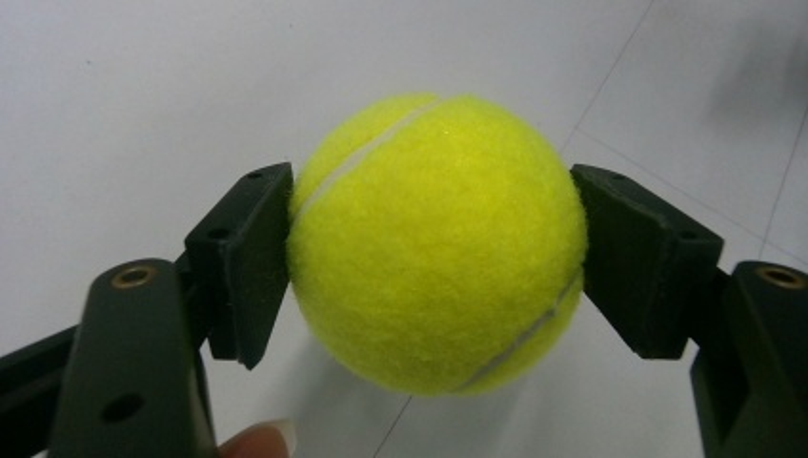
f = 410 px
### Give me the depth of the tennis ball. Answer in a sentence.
It's roughly 79mm from the lens.

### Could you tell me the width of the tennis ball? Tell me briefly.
Somewhere near 68mm.

